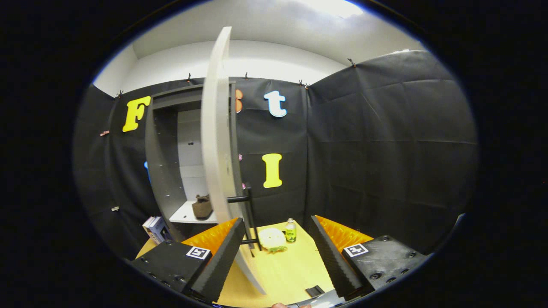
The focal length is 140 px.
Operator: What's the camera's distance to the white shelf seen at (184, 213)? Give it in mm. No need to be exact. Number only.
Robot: 518
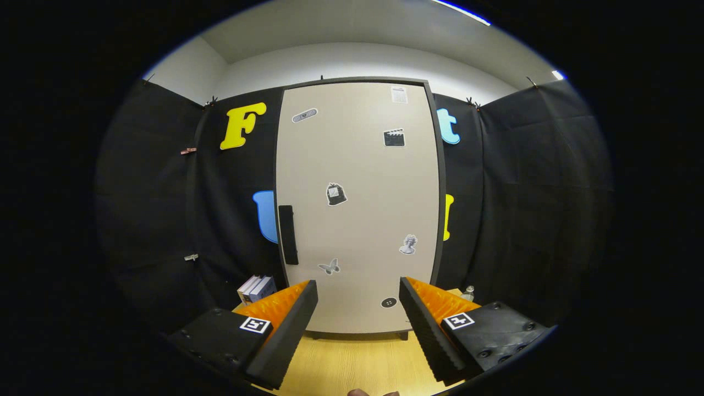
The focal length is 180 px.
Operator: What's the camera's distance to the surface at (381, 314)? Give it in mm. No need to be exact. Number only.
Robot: 406
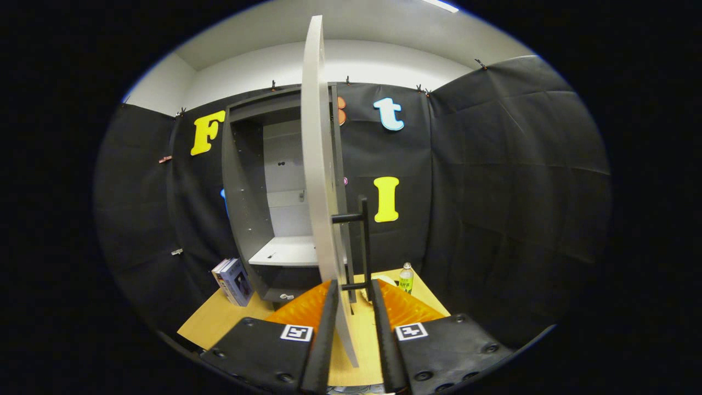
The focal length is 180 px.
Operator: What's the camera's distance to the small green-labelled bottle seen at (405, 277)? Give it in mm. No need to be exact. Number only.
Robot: 693
